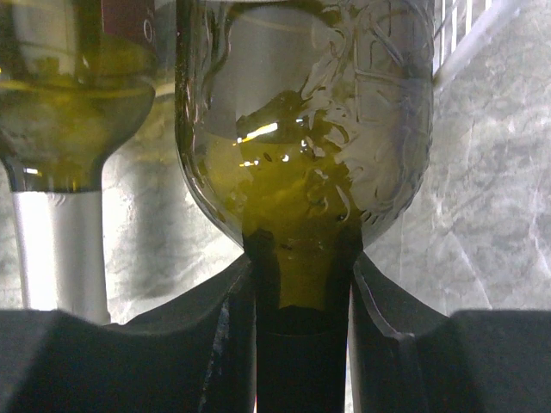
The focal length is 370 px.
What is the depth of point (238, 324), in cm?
9.2
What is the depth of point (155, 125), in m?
0.183
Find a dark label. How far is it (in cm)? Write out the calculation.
Pixel: (125, 21)
Opposite edges: (102, 26), (153, 26)
Apparent span = 153 - 102 = 51 px
Actual span ≈ 1.8 cm
Distance from the camera = focal length × actual span / apparent span = 370 × 1.8 / 51 = 13.1 cm
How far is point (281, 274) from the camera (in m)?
0.109
